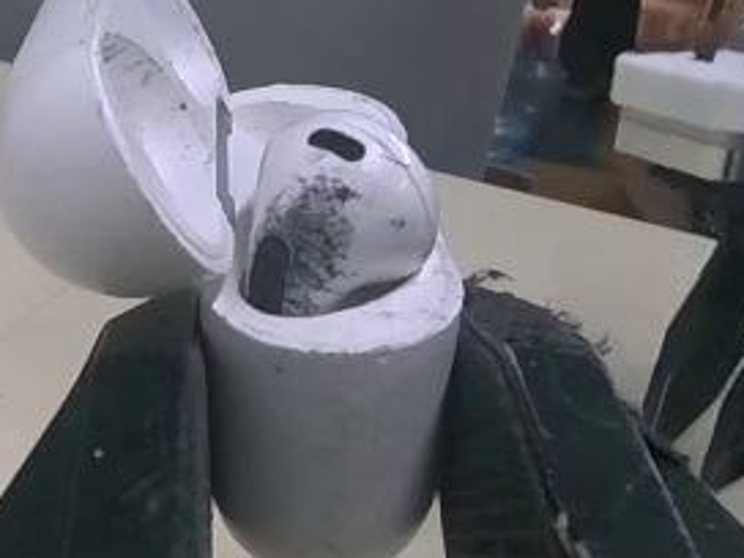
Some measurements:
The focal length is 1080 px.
would the white earbud be more than 0.029 m across
Return a boolean. false
